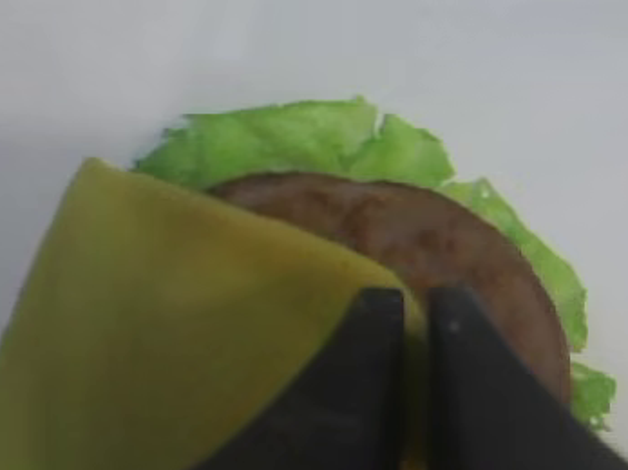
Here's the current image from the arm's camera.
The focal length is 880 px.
> Distance to the spot at (484,293) exceeds distance to the spot at (357,319) by how much?
A. 1.4 cm
B. 4.3 cm
C. 2.5 cm
D. 0.8 cm
B.
> Let me know the depth of the spot at (420,416).
A. 19.4 cm
B. 7.8 cm
C. 12.3 cm
C.
> I'd like the distance from the camera to the spot at (277,192).
A. 16.2 cm
B. 25.2 cm
C. 10.4 cm
D. 6.7 cm
A.
> Could you estimate how far the spot at (601,335) is from the camera?
A. 18.9 cm
B. 10.7 cm
A.
> How far does the camera sit from the spot at (464,434)?
A. 4.2 cm
B. 8.1 cm
B.
> Range to the spot at (418,2)?
A. 20.7 cm
B. 10.9 cm
A.
> Please give distance of the spot at (277,192) from the spot at (601,335).
A. 8.0 cm
B. 16.8 cm
A.
